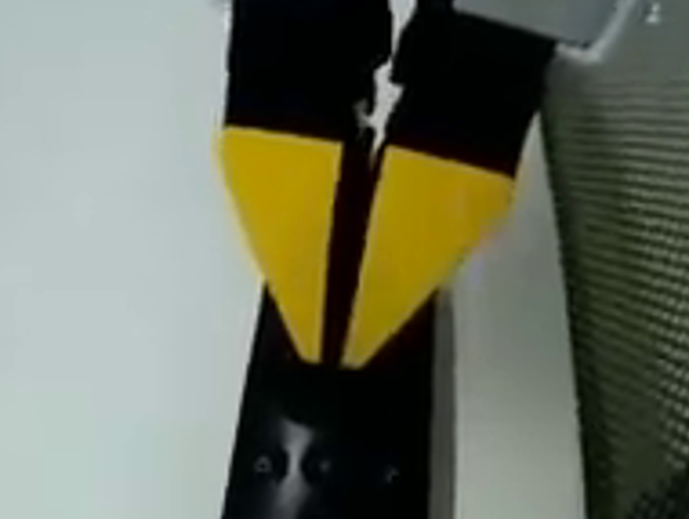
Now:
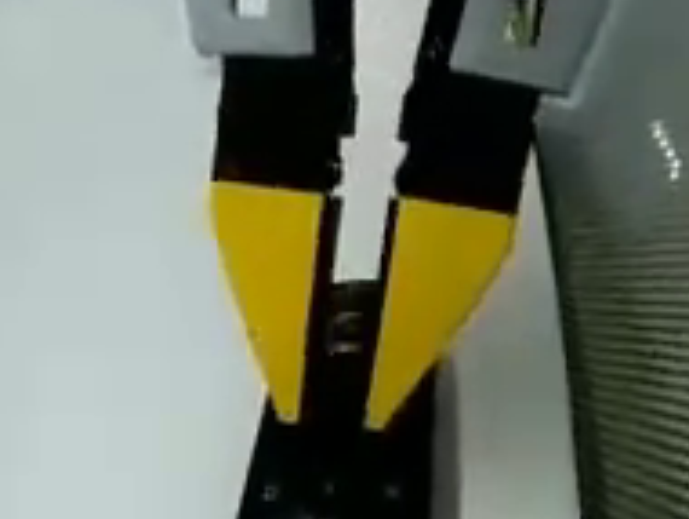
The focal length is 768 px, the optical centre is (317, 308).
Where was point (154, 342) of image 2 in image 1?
[131, 258]
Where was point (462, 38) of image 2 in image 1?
out of view
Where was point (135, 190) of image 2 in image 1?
[99, 86]
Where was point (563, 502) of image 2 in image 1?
[559, 415]
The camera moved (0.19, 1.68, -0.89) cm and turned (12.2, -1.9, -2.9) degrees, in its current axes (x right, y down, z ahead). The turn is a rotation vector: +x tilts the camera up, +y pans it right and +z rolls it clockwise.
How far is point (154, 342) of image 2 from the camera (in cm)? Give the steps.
Same point in image 1: (131, 258)
Lens distortion: small
With the camera's turn undone = (131, 258) rotated by (-12.2, 1.9, 2.9) degrees = (155, 413)
Shift in y = 413 - 342 = 71 px
Pixels from centre = 413 - 308 = 105 px
Depth = (focal length * move down - pixels from centre * move ahead) / shift = (768 * 1.68 - 105 * (-0.89)) / 71 = (1290.24 - (-93.45)) / 71 = 1383.69 / 71 = 19.5 cm
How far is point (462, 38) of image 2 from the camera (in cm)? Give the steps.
Same point in image 1: out of view, so can't triangulate
Depth by eye ≈ 12.2 cm
